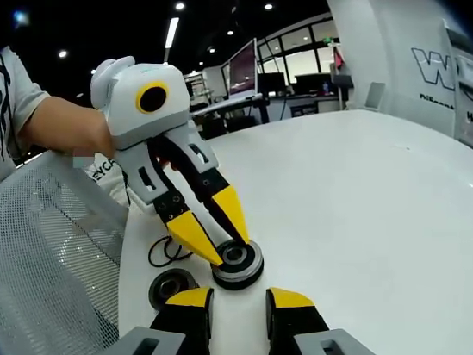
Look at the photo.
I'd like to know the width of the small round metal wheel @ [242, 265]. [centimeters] approx. 3.2 cm
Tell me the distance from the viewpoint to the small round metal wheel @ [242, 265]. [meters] approx. 0.127 m
